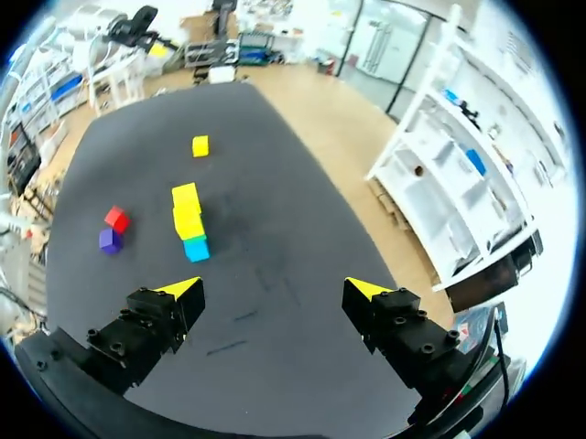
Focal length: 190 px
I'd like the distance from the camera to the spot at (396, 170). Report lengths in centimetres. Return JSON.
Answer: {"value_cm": 126.8}
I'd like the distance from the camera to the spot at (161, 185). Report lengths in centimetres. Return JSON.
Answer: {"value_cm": 32.4}
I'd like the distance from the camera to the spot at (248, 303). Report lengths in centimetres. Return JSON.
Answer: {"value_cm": 24.6}
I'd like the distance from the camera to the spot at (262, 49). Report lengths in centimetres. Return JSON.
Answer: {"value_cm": 261.9}
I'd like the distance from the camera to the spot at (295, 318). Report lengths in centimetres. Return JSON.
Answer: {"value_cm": 24.4}
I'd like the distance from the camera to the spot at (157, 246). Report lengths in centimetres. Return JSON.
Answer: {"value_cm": 26.1}
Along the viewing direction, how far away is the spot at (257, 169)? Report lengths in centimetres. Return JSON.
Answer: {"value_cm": 38.4}
